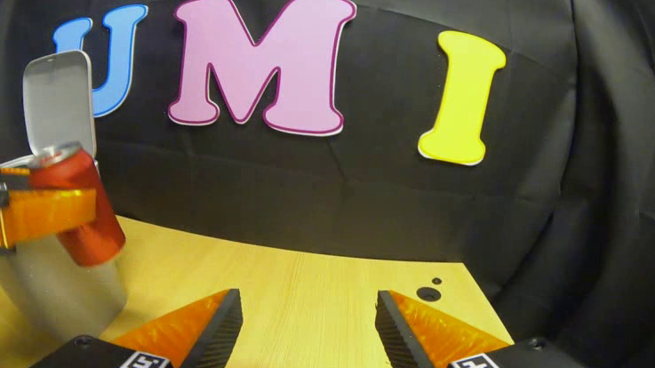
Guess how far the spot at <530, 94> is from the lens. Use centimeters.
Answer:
46.9
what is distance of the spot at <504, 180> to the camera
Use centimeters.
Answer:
55.5
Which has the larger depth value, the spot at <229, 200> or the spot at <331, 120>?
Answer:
spot at <229, 200>
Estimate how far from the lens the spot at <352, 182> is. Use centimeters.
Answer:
56.3
